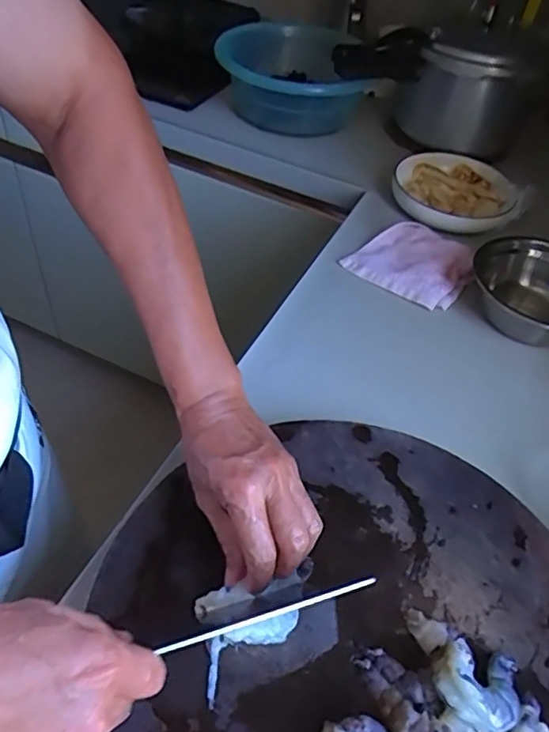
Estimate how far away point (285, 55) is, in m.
0.973
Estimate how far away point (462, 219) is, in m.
0.861
